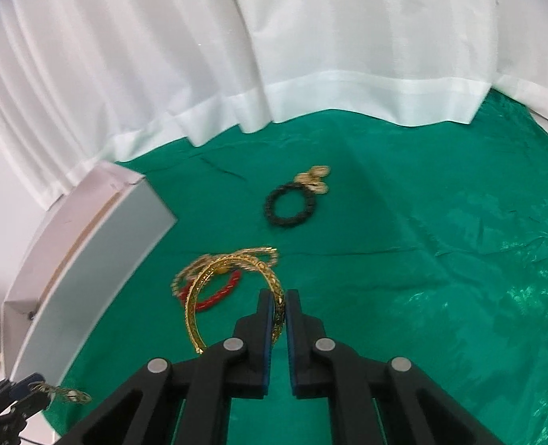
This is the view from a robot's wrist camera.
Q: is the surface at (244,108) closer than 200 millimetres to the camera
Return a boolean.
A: False
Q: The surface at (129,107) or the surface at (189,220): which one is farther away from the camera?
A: The surface at (129,107).
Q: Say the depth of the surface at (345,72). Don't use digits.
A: Three hundred eighty-two millimetres.
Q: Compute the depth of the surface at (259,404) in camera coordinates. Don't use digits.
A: One hundred seventy-seven millimetres.
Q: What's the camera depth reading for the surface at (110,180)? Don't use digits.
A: Four hundred sixty-seven millimetres.
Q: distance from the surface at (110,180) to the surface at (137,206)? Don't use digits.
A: Two hundred forty-five millimetres.
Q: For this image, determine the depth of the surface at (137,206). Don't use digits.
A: Three hundred sixteen millimetres.
